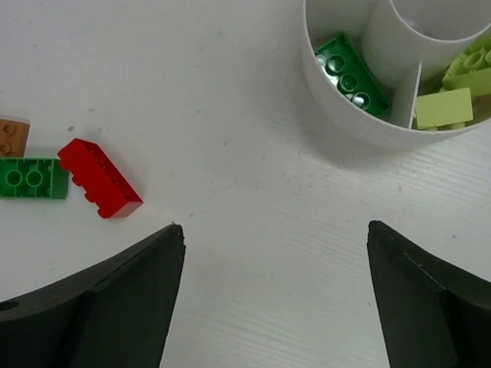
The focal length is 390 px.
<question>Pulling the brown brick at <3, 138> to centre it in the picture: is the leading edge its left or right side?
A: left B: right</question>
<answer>B</answer>
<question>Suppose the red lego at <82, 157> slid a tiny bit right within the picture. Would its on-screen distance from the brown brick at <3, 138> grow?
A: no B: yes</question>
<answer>B</answer>
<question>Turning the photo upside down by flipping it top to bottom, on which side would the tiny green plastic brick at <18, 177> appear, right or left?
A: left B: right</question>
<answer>A</answer>
